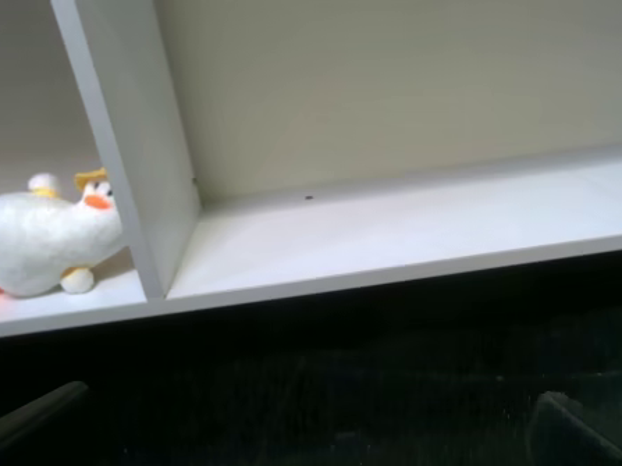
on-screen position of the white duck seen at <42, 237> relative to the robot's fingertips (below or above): above
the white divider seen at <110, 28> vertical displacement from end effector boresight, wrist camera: up by 6 cm
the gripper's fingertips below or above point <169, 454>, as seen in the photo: above
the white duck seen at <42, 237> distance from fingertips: 29 cm
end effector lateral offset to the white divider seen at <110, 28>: left by 13 cm
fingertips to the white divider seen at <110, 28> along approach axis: 24 cm
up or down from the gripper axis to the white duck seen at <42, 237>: down
